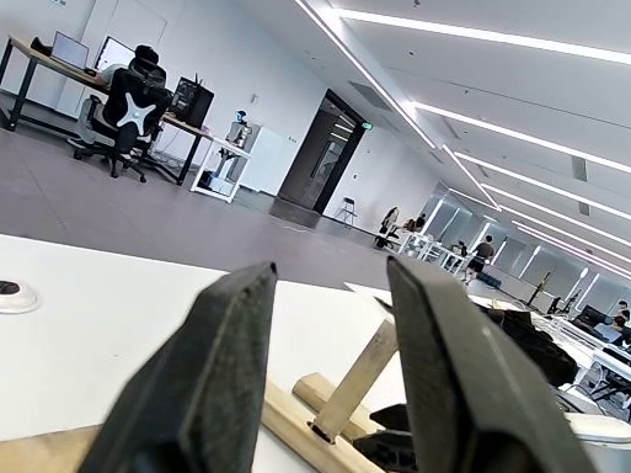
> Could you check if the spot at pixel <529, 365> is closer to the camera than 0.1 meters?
Yep
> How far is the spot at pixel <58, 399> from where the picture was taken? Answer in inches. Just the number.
10.7
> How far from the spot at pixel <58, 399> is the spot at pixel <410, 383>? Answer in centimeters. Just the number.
30.2
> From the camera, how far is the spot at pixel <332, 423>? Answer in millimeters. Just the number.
322
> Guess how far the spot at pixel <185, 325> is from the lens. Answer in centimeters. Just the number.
6.6
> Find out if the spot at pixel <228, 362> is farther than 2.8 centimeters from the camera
Yep
